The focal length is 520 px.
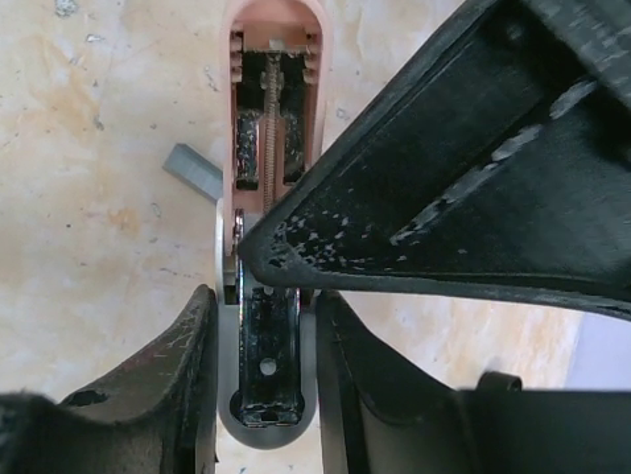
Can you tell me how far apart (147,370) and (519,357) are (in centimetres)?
44.1

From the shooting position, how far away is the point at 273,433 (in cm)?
13.6

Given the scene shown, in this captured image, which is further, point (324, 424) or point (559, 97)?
point (324, 424)

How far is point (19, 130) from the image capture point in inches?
7.01

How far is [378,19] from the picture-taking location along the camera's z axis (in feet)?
0.937

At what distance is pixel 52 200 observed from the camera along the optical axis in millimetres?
190

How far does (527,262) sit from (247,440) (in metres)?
0.083

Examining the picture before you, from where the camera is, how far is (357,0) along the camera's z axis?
0.273 m

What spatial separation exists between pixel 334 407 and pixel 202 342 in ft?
0.097

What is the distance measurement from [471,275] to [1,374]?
0.574 ft

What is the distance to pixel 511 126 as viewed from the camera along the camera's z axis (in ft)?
0.318

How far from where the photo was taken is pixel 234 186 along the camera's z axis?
128 mm

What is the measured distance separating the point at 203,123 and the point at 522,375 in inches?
15.06

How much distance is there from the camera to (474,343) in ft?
1.346

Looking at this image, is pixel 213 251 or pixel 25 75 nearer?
pixel 25 75

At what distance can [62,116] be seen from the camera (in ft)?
0.614

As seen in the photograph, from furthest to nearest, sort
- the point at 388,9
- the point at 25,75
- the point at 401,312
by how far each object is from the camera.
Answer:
the point at 401,312
the point at 388,9
the point at 25,75

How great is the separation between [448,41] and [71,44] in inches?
5.99

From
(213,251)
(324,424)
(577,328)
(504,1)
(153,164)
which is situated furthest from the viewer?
(577,328)

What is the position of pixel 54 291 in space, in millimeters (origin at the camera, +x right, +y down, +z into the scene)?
(-101, 21, 195)

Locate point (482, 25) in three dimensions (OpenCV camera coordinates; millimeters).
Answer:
(29, -37, 90)

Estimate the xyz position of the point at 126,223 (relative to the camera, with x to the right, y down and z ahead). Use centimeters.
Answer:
(-7.8, -0.5, 21.0)

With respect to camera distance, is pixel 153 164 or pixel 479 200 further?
pixel 153 164
